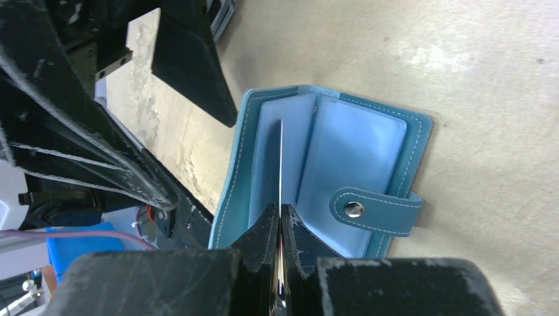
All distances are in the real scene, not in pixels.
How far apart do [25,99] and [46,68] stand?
0.033 meters

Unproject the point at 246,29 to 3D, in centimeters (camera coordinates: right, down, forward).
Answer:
(-3.1, -11.0, 23.5)

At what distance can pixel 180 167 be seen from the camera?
36.2 cm

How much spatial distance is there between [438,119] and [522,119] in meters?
0.033

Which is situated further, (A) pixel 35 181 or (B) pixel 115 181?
(A) pixel 35 181

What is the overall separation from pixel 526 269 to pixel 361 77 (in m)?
0.123

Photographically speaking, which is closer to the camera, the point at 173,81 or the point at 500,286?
the point at 500,286

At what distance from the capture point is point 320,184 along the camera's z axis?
0.194 metres

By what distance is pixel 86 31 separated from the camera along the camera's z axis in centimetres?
15.1

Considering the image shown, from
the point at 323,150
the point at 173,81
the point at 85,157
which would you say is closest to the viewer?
the point at 85,157

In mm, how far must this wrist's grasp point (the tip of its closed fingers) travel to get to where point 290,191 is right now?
45

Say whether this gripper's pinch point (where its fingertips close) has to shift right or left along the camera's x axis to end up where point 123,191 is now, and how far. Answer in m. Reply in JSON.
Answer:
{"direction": "left", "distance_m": 0.090}

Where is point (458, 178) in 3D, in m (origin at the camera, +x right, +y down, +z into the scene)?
(0.085, 0.008, 0.139)

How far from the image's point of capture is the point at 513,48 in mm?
118

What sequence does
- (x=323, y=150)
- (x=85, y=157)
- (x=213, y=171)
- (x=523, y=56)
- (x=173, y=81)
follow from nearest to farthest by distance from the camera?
1. (x=523, y=56)
2. (x=85, y=157)
3. (x=323, y=150)
4. (x=173, y=81)
5. (x=213, y=171)

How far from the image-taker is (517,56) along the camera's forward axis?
117 mm

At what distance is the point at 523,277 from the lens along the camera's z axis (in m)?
0.126

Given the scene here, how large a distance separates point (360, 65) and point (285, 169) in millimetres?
76

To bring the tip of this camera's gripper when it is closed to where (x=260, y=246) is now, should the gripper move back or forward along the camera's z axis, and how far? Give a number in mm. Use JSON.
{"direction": "back", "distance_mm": 63}

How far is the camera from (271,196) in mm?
172

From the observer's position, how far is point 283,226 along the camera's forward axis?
0.351ft

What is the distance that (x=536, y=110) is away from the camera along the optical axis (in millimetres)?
116

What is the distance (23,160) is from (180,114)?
0.673ft

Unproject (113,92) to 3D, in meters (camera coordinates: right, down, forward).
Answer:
(-0.317, -0.128, 0.523)

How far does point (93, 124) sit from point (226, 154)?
16.0 cm

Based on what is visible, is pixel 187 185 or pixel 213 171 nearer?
pixel 213 171

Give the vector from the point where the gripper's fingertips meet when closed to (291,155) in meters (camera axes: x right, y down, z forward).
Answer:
(0.006, -0.030, 0.030)
